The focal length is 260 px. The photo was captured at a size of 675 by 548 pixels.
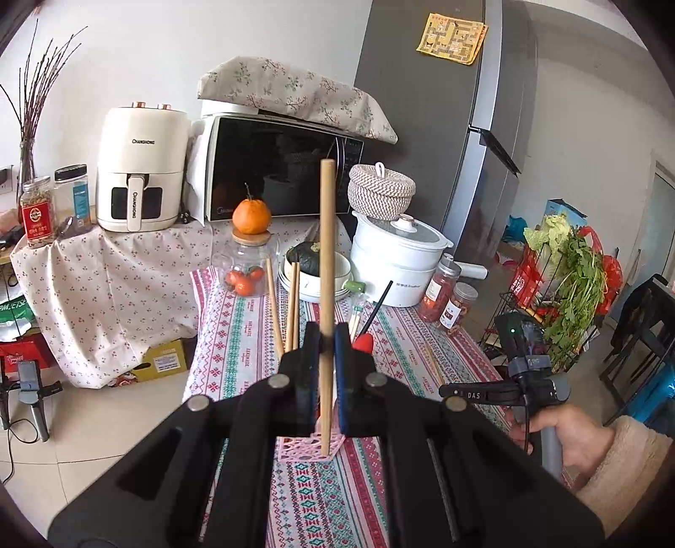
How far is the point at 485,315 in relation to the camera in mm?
1277

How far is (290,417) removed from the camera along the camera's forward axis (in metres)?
0.069

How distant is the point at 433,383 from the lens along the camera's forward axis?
404 millimetres

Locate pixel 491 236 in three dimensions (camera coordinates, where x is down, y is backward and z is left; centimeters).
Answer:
(-13.6, -104.1, -77.9)

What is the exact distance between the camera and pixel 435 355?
1.550ft

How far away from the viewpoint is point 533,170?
2.058 meters

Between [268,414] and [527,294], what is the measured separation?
681 mm

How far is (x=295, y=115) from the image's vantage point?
1.741 feet

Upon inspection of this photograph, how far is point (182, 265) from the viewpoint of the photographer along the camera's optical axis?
580 millimetres

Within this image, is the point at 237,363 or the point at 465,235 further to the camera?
the point at 465,235

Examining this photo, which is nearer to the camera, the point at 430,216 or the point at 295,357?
the point at 295,357

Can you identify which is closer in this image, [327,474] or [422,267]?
[327,474]

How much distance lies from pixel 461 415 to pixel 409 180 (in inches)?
24.45

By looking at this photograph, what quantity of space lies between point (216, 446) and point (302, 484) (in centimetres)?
25.7

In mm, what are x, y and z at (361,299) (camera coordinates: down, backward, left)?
(82, -611, -85)

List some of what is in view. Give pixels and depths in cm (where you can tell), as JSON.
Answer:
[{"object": "single wooden chopstick", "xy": [327, 232]}, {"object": "glass jar", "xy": [245, 266]}, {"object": "pink utensil holder", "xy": [311, 447], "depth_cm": 23.0}]

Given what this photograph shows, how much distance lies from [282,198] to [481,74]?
0.724m

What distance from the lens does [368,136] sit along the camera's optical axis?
2.227 ft
